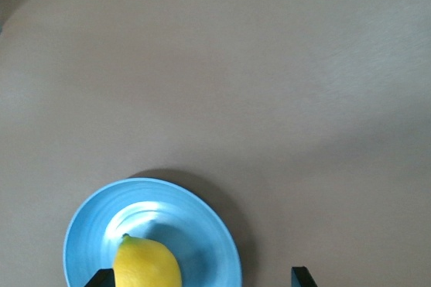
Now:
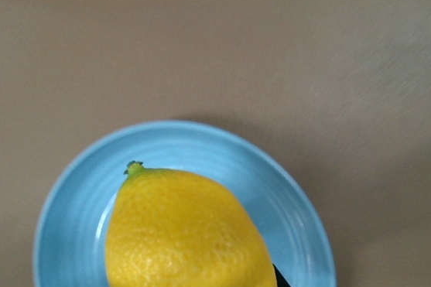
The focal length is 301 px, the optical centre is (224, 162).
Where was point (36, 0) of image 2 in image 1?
[48, 76]
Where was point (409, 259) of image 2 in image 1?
[275, 245]
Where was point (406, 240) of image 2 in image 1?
[274, 234]
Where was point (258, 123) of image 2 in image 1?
[189, 163]
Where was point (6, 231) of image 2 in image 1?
[32, 225]
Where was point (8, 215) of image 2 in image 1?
[33, 214]
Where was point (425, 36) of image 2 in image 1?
[283, 117]
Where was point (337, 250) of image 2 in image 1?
[236, 239]
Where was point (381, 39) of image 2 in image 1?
[259, 117]
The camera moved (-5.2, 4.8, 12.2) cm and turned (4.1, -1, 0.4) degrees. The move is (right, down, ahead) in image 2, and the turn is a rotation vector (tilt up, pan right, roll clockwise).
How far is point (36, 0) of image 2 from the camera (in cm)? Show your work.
Match in image 1: (48, 76)
Lens distortion: small
Without the rotation = (48, 76) rotated by (-4.1, 1, -0.4) degrees = (57, 101)
Shift in y = 101 - 0 = 101 px
Pixels from centre = 101 - 162 = -61 px
Depth = (focal length * move down - pixels from centre * move ahead) / shift = (301 * 4.8 - (-61) * 12.2) / 101 = (1444.8 - (-744.2)) / 101 = 2189 / 101 = 21.7 cm
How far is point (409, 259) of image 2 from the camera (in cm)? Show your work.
Match in image 1: (275, 245)
Lens distortion: small
Without the rotation = (275, 245) rotated by (-4.1, 1, -0.4) degrees = (282, 269)
Shift in x = 282 - 409 = -127 px
Pixels from centre = 282 - 224 = 58 px
Depth = (focal length * move right - pixels from centre * move ahead) / shift = (301 * (-5.2) - 58 * 12.2) / (-127) = (-1565.2 - 707.6) / (-127) = -2272.8 / (-127) = 17.9 cm
